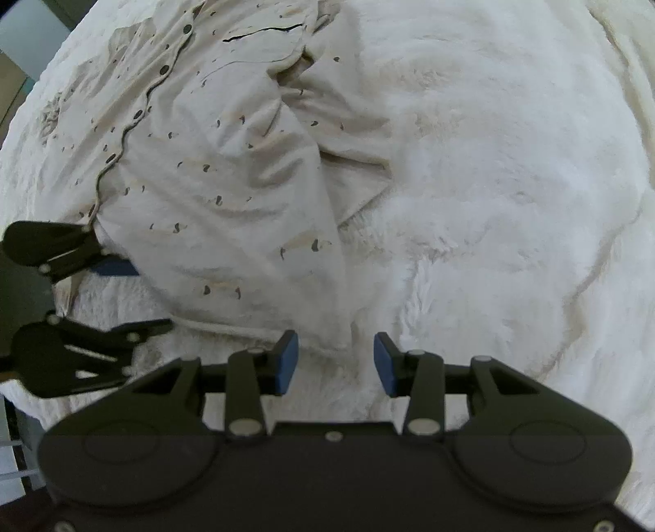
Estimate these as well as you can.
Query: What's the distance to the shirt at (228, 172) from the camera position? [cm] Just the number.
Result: 23
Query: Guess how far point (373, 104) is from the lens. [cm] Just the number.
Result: 22
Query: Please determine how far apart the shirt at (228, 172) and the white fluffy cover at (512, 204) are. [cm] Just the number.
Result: 23
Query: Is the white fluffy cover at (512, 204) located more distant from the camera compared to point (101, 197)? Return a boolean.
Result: false
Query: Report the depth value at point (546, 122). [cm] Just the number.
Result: 20
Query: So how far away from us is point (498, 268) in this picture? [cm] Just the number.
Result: 19
